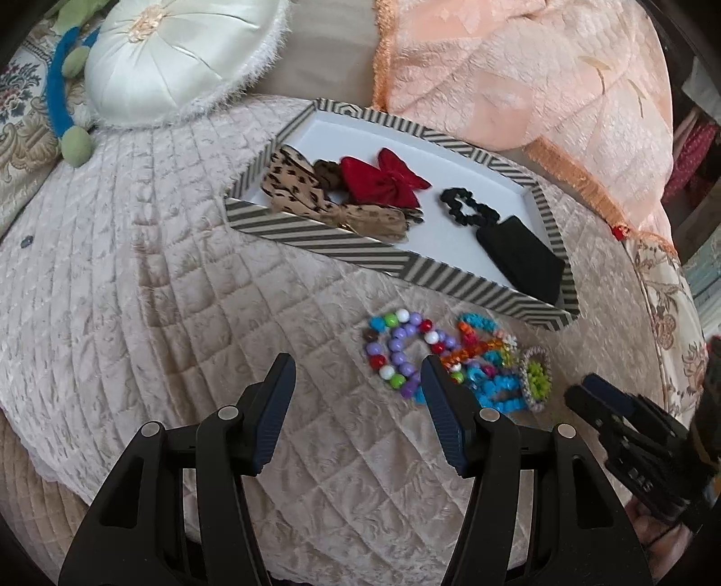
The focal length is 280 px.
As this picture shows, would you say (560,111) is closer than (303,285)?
No

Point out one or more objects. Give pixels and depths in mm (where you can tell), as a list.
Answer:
- grey braided bracelet (536,379)
- red bow (383,178): 243 mm
- white round cushion (180,59)
- striped tray (343,248): 205 mm
- peach fringed blanket (518,68)
- black pouch (523,257): 233 mm

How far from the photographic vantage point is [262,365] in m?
0.17

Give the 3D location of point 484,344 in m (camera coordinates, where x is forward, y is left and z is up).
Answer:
(0.188, -0.094, -0.036)

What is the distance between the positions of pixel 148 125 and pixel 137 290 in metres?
0.31

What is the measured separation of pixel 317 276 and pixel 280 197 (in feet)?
0.22

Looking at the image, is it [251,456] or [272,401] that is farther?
[272,401]

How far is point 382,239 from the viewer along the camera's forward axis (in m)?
0.23

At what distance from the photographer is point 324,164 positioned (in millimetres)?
247

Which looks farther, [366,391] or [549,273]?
[549,273]

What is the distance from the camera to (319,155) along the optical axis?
282mm

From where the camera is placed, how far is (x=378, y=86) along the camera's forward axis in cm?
35.9

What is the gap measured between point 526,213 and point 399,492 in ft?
1.19

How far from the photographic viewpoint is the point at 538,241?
9.08 inches

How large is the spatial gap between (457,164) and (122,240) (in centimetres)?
40.5

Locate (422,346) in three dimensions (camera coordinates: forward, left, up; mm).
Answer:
(195, -48, -37)

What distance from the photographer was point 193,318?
0.562 feet
